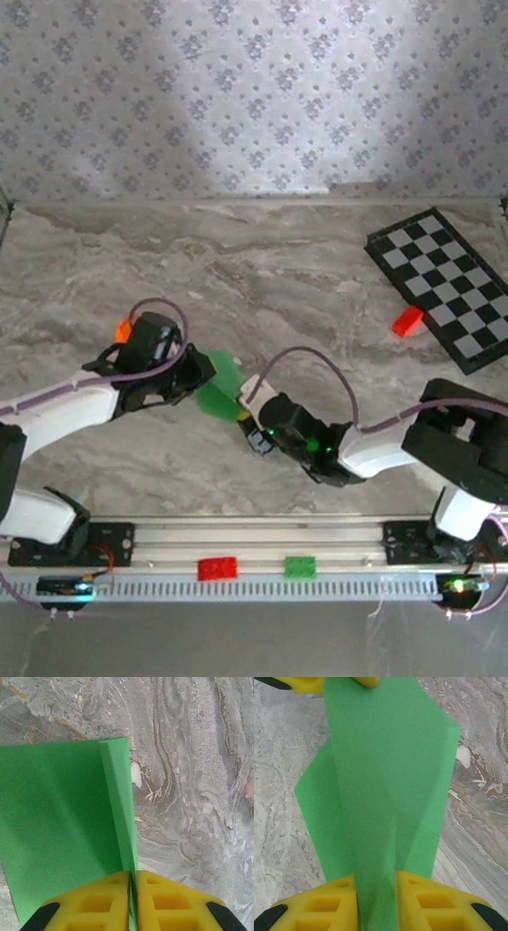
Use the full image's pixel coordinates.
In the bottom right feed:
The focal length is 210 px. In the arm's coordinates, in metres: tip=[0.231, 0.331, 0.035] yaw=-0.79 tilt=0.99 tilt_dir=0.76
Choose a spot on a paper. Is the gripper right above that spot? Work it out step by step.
Paper: pixel (387, 783)
Spot straight below the gripper: (379, 882)
Error right in the image: about 0.005 m
Error up in the image: about 0.052 m
Image right, in the arm's axes = (cos(yaw), sin(yaw)) = (cos(-0.79), sin(-0.79)) = (0.704, -0.710)
Image up, in the arm's axes = (-sin(yaw), cos(yaw)) = (0.710, 0.704)
Move = error right * image right + error up * image up = 0.005 * (0.704, -0.710) + 0.052 * (0.710, 0.704) = (0.040, 0.033) m
Goal = tip + move = (0.231, 0.331) + (0.040, 0.033) = (0.271, 0.364) m
Length of the move = sqrt(0.040^2 + 0.033^2) = 0.052 m
Lined up (within 0.02 m)? 0.052 >= 0.02, so no
